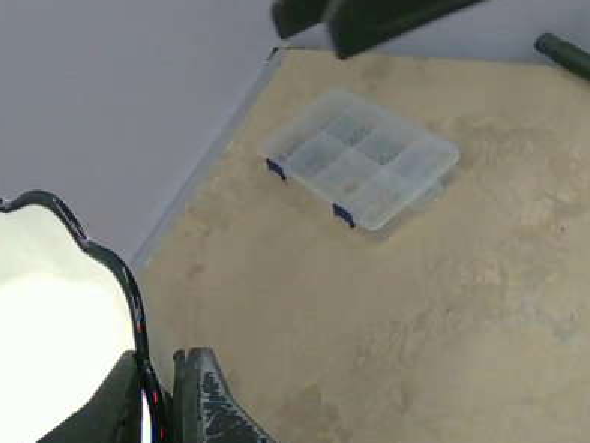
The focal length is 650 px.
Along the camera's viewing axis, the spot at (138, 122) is 783 millimetres out.
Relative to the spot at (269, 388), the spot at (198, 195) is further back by 198 millimetres.
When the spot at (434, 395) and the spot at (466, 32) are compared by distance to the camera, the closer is the spot at (434, 395).
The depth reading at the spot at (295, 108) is 897 millimetres.
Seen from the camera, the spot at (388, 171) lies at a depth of 735 millimetres.
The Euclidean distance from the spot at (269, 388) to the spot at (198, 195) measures 298 millimetres.
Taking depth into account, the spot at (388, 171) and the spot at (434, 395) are 254 millimetres apart.
